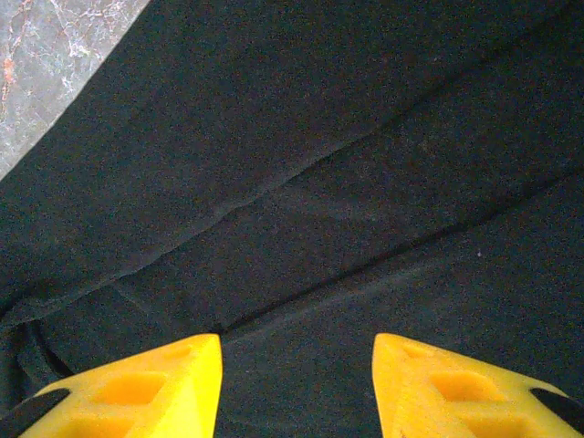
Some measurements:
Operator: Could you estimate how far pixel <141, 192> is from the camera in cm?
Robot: 19.7
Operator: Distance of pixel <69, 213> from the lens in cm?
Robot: 22.8
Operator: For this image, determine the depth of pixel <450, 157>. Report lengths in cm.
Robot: 12.9
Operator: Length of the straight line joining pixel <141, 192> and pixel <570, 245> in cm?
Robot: 19.7
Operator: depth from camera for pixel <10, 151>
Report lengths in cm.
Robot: 24.4
